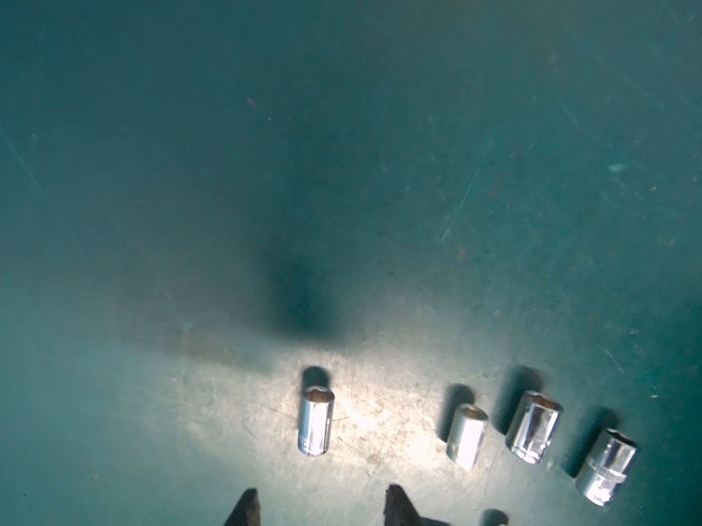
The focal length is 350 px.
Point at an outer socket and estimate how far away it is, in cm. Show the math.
Location: (531, 427)
Endpoints: (520, 458), (545, 396)
Size in the image = √((545 - 520)² + (458 - 396)²) = 67 px
Actual size ≈ 2.3 cm
Distance = focal length · actual size / size in the image = 350 · 2.3 / 67 = 12.0 cm
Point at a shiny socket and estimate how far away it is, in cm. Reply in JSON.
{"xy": [316, 406], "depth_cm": 11.8}
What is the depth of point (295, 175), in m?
0.11
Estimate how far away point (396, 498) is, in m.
0.09
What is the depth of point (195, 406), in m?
0.13
